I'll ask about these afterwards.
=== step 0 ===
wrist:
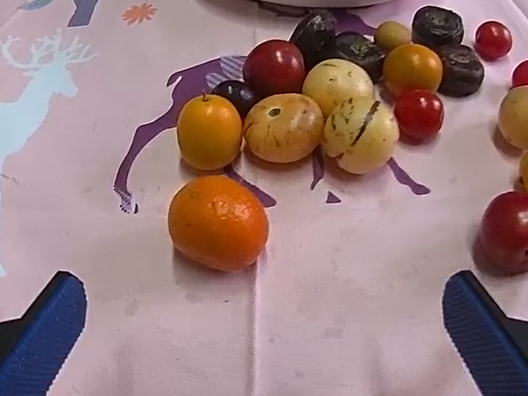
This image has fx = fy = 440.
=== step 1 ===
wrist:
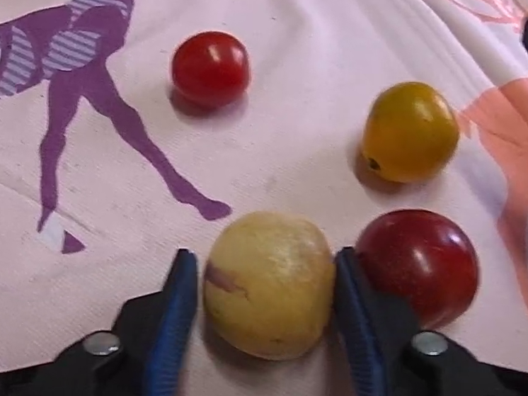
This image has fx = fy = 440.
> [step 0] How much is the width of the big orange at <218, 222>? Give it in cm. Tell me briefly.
About 4.5 centimeters.
